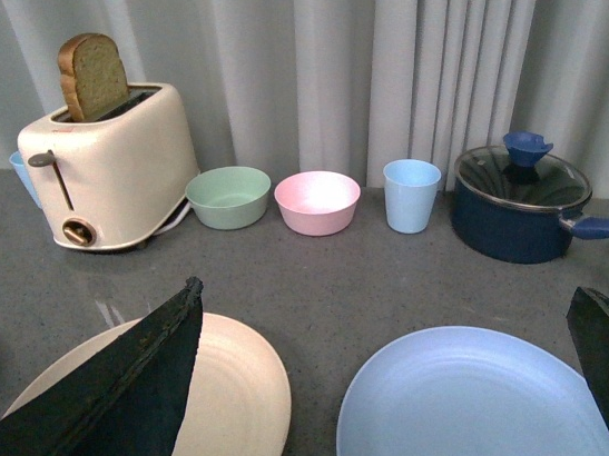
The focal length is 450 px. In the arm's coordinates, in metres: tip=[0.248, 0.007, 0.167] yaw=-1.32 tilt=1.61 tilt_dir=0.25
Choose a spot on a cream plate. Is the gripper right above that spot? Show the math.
Cream plate: pixel (239, 389)
Where the gripper would land: below the image
Gap right in the image ≈ -0.107 m
Gap up in the image ≈ 0.184 m
Image right, in the arm's axes = (cos(yaw), sin(yaw)) = (cos(-1.32), sin(-1.32)) = (0.248, -0.969)
Image up, in the arm's axes = (-sin(yaw), cos(yaw)) = (0.969, 0.248)
Move = gap right × image right + gap up × image up = -0.107 × (0.248, -0.969) + 0.184 × (0.969, 0.248) = (0.152, 0.149) m
New position = tip + move = (0.248, 0.007) + (0.152, 0.149) = (0.400, 0.156) m
Length of the move = √(0.152² + 0.149²) = 0.213 m
Lined up (within 0.02 m)? 0.213 ≥ 0.02, so no
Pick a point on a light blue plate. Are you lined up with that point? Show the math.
Light blue plate: pixel (478, 400)
Where the gripper would land: below the image
Gap right in the image ≈ 0.100 m
Gap up in the image ≈ 0.178 m
Image right, in the arm's axes = (cos(yaw), sin(yaw)) = (cos(-1.32), sin(-1.32)) = (0.248, -0.969)
Image up, in the arm's axes = (-sin(yaw), cos(yaw)) = (0.969, 0.248)
Move = gap right × image right + gap up × image up = 0.100 × (0.248, -0.969) + 0.178 × (0.969, 0.248) = (0.197, -0.053) m
New position = tip + move = (0.248, 0.007) + (0.197, -0.053) = (0.445, -0.046) m
Length of the move = √(0.197² + (-0.053)²) = 0.204 m
Lined up (within 0.02 m)? 0.204 ≥ 0.02, so no
